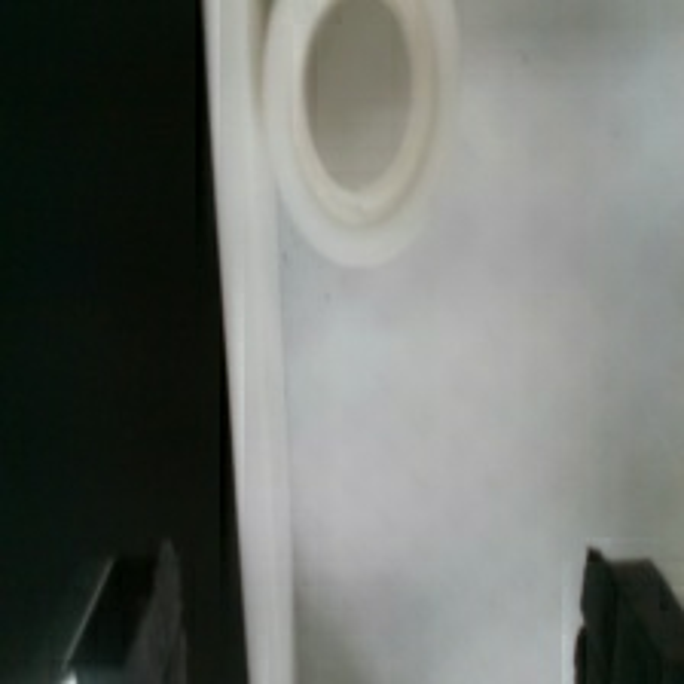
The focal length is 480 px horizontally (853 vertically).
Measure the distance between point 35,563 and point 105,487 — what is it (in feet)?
0.080

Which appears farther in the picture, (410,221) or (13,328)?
(13,328)

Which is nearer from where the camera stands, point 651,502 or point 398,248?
point 398,248

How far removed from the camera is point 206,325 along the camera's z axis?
11.5 cm

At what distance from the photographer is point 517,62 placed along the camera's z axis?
10.2cm

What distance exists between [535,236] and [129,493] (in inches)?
4.12

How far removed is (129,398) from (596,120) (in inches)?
4.46

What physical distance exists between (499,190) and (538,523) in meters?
0.048

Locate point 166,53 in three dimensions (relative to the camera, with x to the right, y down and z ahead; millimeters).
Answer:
(-39, -35, 105)

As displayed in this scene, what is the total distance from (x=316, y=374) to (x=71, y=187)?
0.061 meters

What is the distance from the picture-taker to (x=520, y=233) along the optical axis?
4.27 inches

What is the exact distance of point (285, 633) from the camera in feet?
0.398

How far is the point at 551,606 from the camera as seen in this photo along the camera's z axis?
4.88 inches

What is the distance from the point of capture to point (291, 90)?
0.085 m

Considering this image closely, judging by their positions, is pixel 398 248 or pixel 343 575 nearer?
pixel 398 248

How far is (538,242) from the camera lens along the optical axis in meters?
0.109

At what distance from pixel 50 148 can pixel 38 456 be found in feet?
0.145

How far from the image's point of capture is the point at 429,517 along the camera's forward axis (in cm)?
12.1

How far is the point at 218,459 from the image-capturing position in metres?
0.121

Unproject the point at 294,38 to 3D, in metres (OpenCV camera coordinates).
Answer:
(-0.009, -0.029, 0.083)

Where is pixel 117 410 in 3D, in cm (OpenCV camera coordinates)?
(-5.6, 1.0, 11.9)
